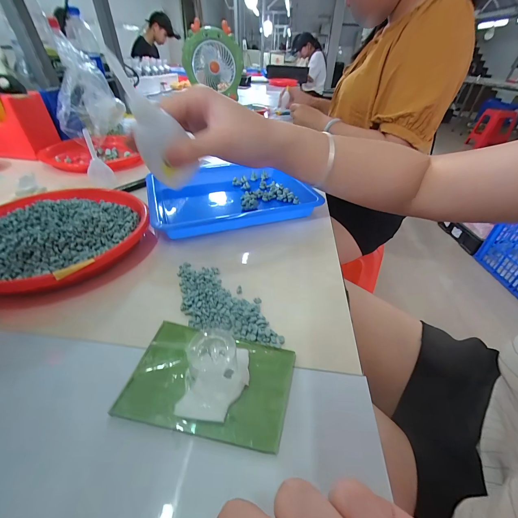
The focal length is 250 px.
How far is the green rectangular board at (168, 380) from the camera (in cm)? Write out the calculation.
Opposite edges: (134, 369), (287, 407)
Real size ≈ 10.6 cm
Size in the image = √((287 − 134)² + (407 − 369)²) = 158 px
Distance = focal length × real size ÷ size in the image = 250 × 10.6 ÷ 158 = 16.8 cm
